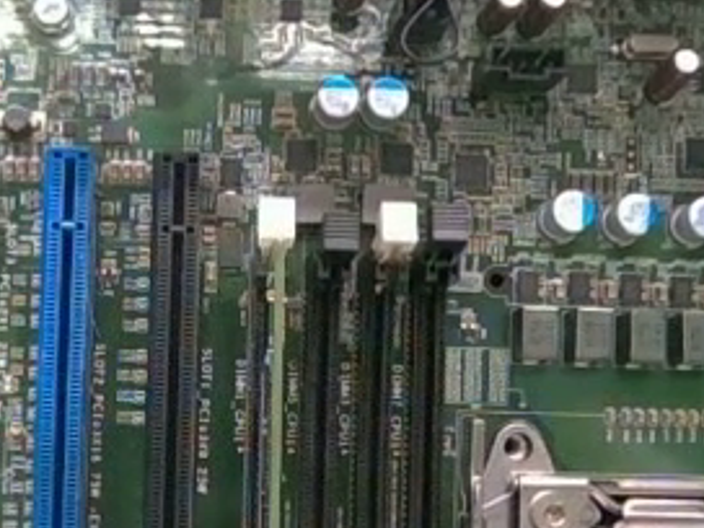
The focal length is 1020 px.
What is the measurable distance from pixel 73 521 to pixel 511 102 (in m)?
0.121

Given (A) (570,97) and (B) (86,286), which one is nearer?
(B) (86,286)

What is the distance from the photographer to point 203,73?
208 mm

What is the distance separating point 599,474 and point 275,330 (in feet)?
0.234

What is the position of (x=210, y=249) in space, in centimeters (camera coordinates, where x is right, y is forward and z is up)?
(-2.8, 20.2, 0.3)

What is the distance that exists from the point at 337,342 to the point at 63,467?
58 mm

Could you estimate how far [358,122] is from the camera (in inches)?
8.33

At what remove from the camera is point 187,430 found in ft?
0.638

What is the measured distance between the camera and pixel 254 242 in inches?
7.50

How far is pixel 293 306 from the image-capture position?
0.201m

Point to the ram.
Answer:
(273,498)

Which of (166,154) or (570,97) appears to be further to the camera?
(570,97)

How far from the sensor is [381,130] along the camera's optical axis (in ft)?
0.696

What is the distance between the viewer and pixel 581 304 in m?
0.212

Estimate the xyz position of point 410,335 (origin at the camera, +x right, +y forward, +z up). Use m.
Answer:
(0.011, 0.204, -0.014)

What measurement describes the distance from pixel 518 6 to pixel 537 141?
0.026m

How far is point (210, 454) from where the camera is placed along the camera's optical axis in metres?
0.196
